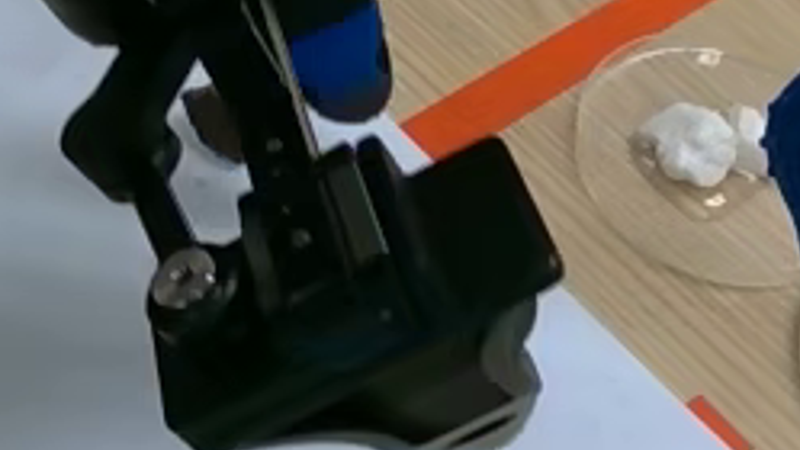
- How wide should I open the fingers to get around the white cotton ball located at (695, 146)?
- 24 mm
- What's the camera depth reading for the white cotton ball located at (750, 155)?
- 379 mm
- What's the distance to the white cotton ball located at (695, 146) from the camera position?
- 373 mm
